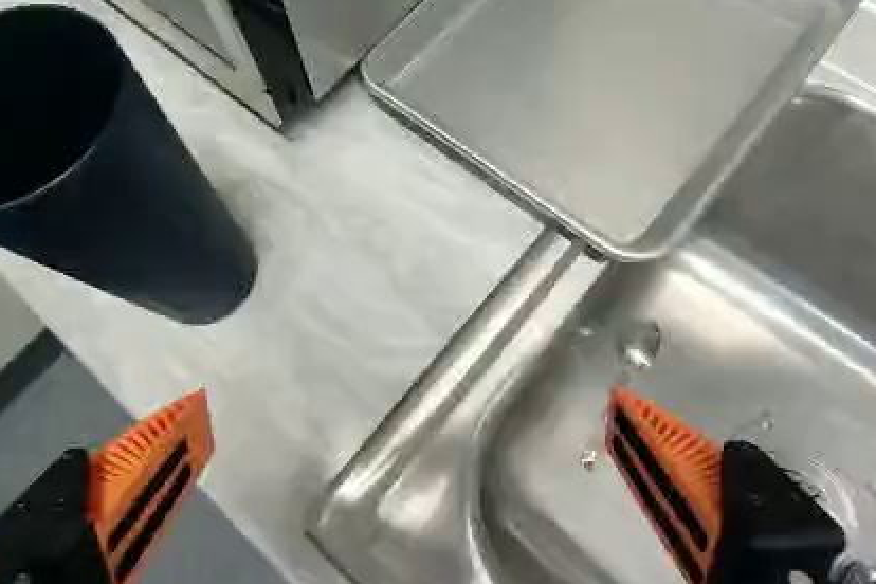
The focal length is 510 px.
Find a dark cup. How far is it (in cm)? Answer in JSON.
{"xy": [26, 136], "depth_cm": 22.3}
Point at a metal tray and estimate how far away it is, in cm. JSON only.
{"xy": [627, 32], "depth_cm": 37.6}
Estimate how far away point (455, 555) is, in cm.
27.1
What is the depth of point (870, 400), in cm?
46.6
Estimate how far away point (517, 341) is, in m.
0.305
